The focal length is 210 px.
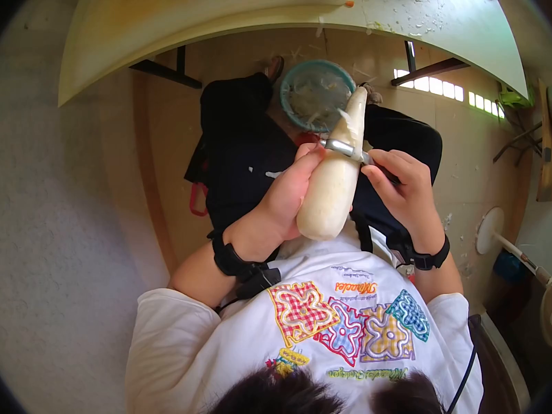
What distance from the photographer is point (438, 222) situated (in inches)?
8.96

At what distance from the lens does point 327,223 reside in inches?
8.54

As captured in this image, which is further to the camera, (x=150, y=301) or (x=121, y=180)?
(x=121, y=180)

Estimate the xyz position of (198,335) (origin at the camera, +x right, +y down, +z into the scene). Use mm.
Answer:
(-84, 139, 188)

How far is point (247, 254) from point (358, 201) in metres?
0.265

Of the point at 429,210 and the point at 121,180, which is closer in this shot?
the point at 429,210

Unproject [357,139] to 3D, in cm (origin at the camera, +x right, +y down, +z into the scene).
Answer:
(9.5, -7.8, 22.3)

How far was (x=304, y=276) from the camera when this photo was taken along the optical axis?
25.4cm

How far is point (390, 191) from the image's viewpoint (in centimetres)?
22.8

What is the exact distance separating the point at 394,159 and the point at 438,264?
0.173 meters

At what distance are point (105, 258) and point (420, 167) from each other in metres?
1.030

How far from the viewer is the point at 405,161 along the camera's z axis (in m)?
0.213

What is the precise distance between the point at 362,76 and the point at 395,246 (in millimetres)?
854

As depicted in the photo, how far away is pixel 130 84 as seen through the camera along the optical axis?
26.58 inches

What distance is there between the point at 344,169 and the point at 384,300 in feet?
0.527

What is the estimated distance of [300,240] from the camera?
310mm

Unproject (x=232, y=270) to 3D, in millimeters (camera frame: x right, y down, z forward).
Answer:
(-58, 85, 267)

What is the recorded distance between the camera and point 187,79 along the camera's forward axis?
0.678 metres

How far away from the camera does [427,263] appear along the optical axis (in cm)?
25.0

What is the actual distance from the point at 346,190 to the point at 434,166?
41.1 centimetres
